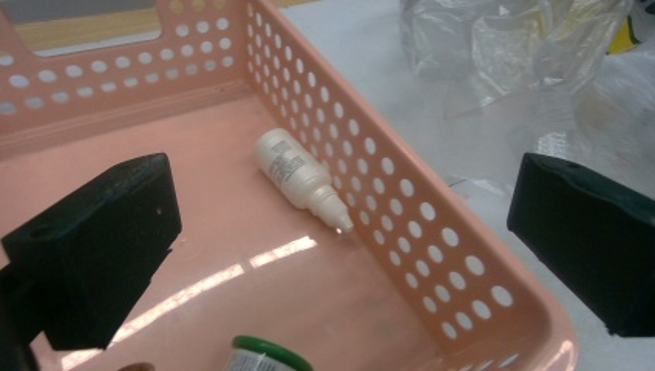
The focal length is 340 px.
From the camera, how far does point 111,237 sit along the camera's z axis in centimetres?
6.1

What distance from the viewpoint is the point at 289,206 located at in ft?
0.74

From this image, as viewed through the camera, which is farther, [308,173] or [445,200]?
[308,173]

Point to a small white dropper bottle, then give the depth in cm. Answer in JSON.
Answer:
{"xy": [298, 173], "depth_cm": 20.5}

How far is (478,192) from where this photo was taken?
0.26 metres

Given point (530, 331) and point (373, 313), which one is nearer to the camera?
point (530, 331)

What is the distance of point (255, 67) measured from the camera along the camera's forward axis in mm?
267

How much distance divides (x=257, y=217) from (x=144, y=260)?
148 mm

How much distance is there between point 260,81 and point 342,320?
18.9cm

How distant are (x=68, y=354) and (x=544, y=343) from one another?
0.20 meters

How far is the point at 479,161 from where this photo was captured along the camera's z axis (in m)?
0.27

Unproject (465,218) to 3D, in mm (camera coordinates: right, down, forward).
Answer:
(56, 13, 137)

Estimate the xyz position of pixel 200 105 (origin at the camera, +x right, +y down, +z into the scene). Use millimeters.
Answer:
(-104, -65, 271)

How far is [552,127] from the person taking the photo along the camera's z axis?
28.8 centimetres

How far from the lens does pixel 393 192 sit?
0.558 feet

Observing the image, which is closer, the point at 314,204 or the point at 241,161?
the point at 314,204

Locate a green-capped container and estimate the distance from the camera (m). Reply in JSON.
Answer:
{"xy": [264, 356], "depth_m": 0.137}

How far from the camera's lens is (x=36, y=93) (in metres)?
0.22

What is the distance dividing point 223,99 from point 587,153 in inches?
12.65
